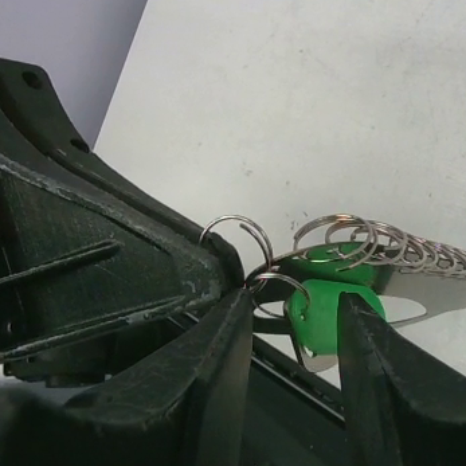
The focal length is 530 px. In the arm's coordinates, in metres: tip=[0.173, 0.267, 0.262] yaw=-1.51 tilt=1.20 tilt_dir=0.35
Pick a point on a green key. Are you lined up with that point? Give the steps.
Green key: at (313, 317)
Spot straight below the gripper: (318, 306)
Error right in the image ≈ -0.003 m
Error up in the image ≈ -0.003 m
Image right, in the arm's axes = (cos(yaw), sin(yaw)) = (cos(-1.51), sin(-1.51)) = (0.061, -0.998)
Image up, in the arm's axes = (-sin(yaw), cos(yaw)) = (0.998, 0.061)
Move = error right × image right + error up × image up = -0.003 × (0.061, -0.998) + (-0.003) × (0.998, 0.061) = (-0.003, 0.003) m
Target = tip + move = (0.173, 0.267) + (-0.003, 0.003) = (0.170, 0.270) m
Length of the move = √((-0.003)² + 0.003²) = 0.004 m
Lined up (within 0.02 m)? 0.004 < 0.02, so yes
